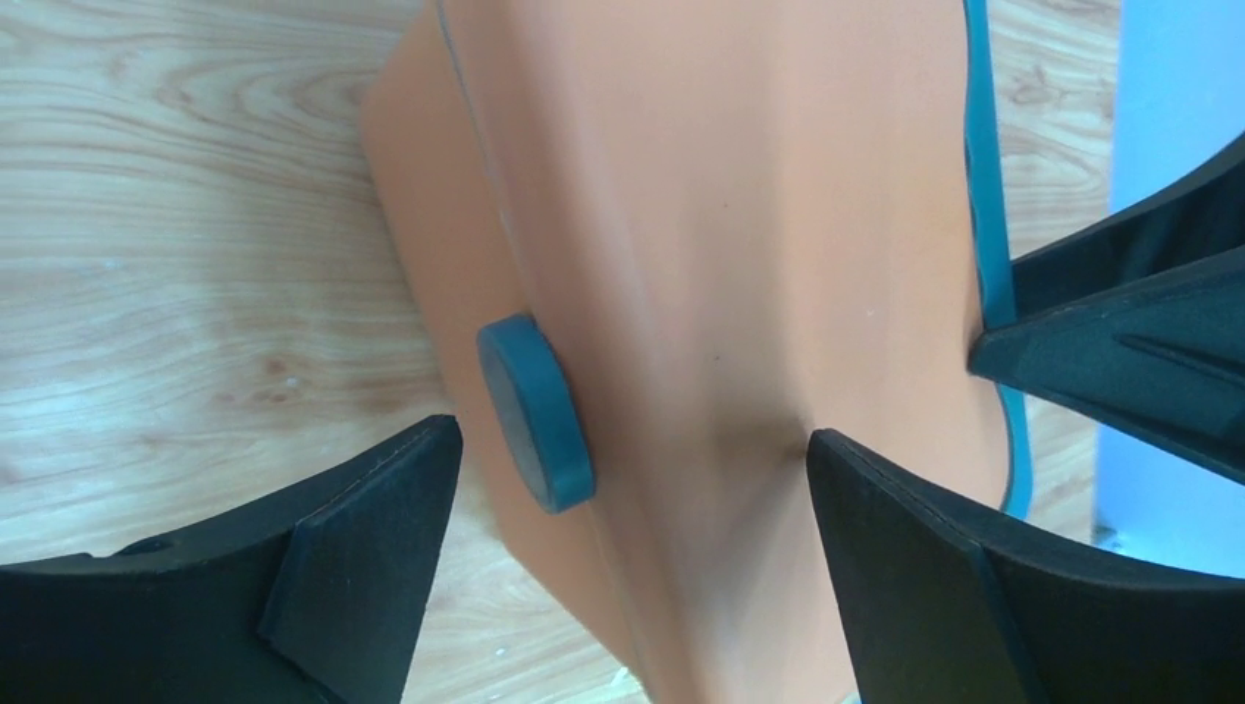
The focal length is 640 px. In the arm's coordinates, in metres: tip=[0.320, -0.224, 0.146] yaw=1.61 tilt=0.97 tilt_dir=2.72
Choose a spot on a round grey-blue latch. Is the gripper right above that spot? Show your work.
Round grey-blue latch: pixel (535, 414)
Where the gripper would land: (630, 437)
Offset right in the picture ≈ -0.026 m
Offset up in the picture ≈ 0.007 m
Picture right, in the arm's axes = (cos(yaw), sin(yaw)) = (cos(1.61), sin(1.61)) = (-0.039, 0.999)
Picture up, in the arm's axes = (-sin(yaw), cos(yaw)) = (-0.999, -0.039)
Move = offset right × picture right + offset up × picture up = -0.026 × (-0.039, 0.999) + 0.007 × (-0.999, -0.039) = (-0.006, -0.026) m
Goal = tip + move = (0.320, -0.224) + (-0.006, -0.026) = (0.314, -0.250) m
Length of the move = √((-0.006)² + (-0.026)²) = 0.027 m
Lined up (within 0.02 m)? 0.027 ≥ 0.02, so no
